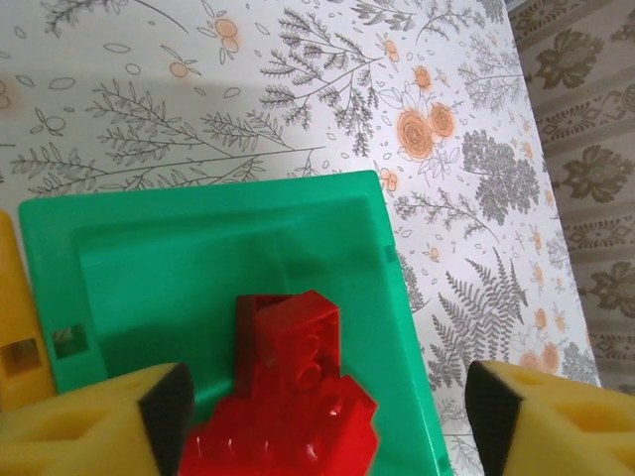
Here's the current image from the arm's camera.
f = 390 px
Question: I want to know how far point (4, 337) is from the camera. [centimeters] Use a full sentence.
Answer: Looking through the camera, point (4, 337) is about 8.5 centimeters away.

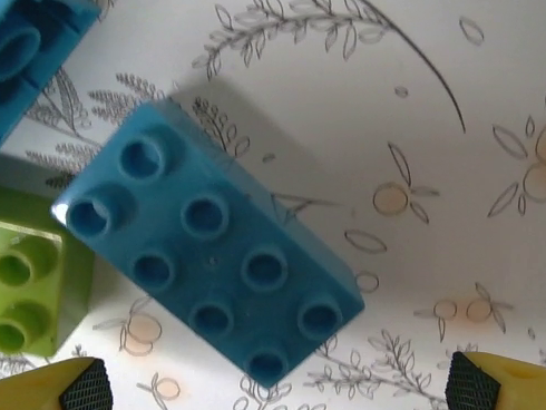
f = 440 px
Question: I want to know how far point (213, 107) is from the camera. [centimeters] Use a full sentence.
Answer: Looking through the camera, point (213, 107) is about 10.1 centimeters away.

